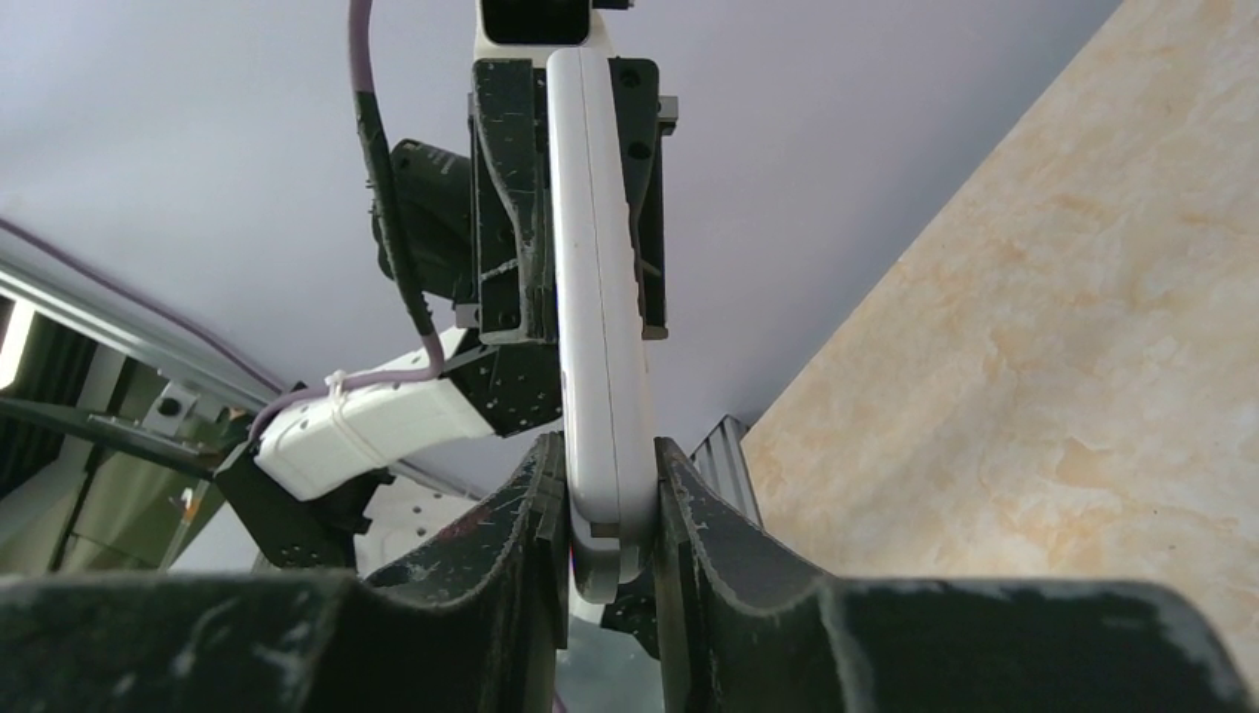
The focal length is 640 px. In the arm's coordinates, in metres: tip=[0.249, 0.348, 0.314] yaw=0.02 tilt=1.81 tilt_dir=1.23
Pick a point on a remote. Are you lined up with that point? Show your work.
Remote: at (602, 327)
Spot straight below the gripper: below the image
Offset right in the image: about 0.027 m
Offset up in the image: about -0.009 m (measured in the arm's xy plane; from this camera angle, the point appears above the landing spot)
Image right, in the arm's axes = (cos(yaw), sin(yaw)) = (cos(0.02), sin(0.02)) = (1.000, 0.020)
Image up, in the arm's axes = (-sin(yaw), cos(yaw)) = (-0.020, 1.000)
Move = offset right * image right + offset up * image up = 0.027 * (1.000, 0.020) + (-0.009) * (-0.020, 1.000) = (0.027, -0.008) m
Target = tip + move = (0.249, 0.348) + (0.027, -0.008) = (0.276, 0.340) m
Length of the move = sqrt(0.027^2 + (-0.008)^2) = 0.028 m
Lined up (within 0.02 m)? 0.028 >= 0.02, so no
